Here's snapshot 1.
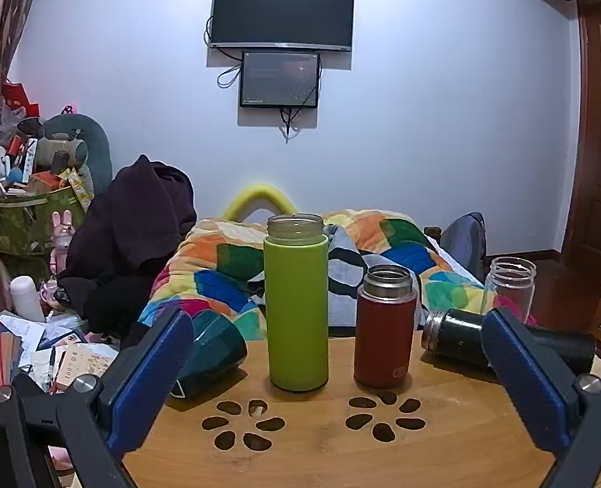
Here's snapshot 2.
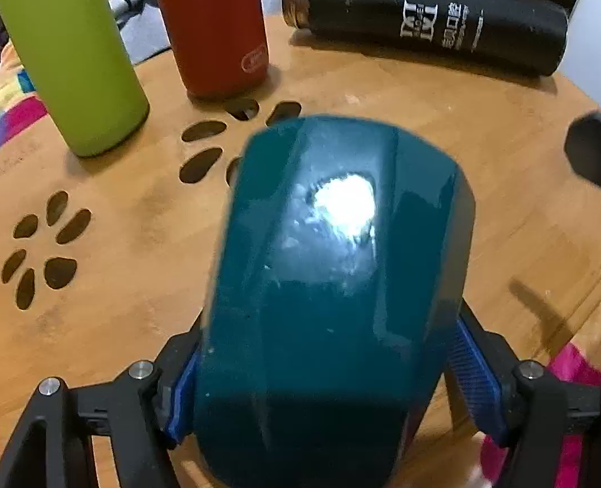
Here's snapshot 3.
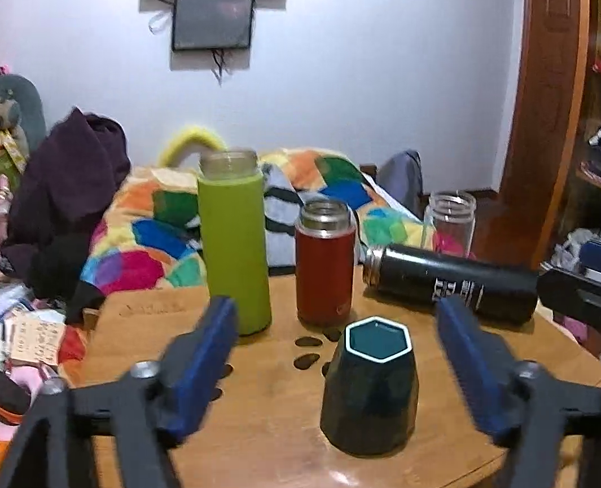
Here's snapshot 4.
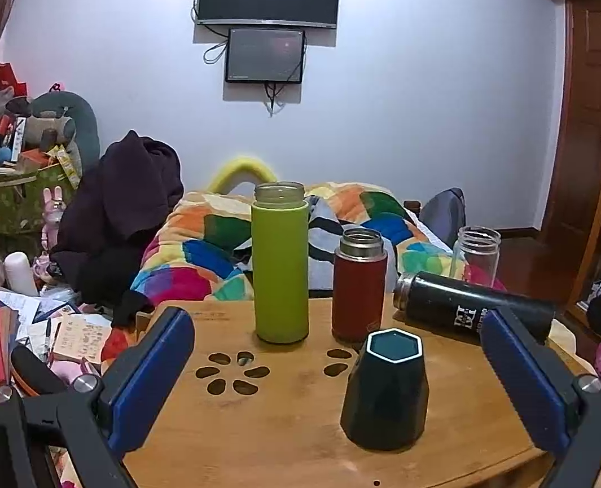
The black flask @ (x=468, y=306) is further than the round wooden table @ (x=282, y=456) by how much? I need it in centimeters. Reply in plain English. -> Compared with the round wooden table @ (x=282, y=456), the black flask @ (x=468, y=306) is farther from the lens by 13.1 centimeters.
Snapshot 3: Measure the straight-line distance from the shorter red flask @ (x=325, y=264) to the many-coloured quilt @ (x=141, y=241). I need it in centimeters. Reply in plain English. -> The 3D distance between the shorter red flask @ (x=325, y=264) and the many-coloured quilt @ (x=141, y=241) comes to 52.2 centimeters.
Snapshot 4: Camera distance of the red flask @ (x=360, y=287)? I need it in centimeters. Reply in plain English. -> The depth at the red flask @ (x=360, y=287) is 37.2 centimeters.
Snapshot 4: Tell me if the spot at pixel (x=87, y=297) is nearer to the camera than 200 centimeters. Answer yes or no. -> Yes.
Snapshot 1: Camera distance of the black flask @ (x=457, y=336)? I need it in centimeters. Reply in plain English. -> Seen from the camera, the black flask @ (x=457, y=336) lies at a depth of 35.1 centimeters.
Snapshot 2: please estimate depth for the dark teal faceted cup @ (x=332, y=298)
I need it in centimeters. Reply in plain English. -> Looking through the camera, the dark teal faceted cup @ (x=332, y=298) is about 6.5 centimeters away.
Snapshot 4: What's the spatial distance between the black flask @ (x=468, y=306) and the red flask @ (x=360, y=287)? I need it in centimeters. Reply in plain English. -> The red flask @ (x=360, y=287) lies at a distance from the black flask @ (x=468, y=306) of about 13.8 centimeters.
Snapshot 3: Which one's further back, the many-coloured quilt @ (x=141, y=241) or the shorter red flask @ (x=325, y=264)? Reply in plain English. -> For the many-coloured quilt @ (x=141, y=241) versus the shorter red flask @ (x=325, y=264), the deeper object is the many-coloured quilt.
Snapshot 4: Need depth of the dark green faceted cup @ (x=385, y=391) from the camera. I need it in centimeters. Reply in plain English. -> From the lens, the dark green faceted cup @ (x=385, y=391) is about 23.4 centimeters away.
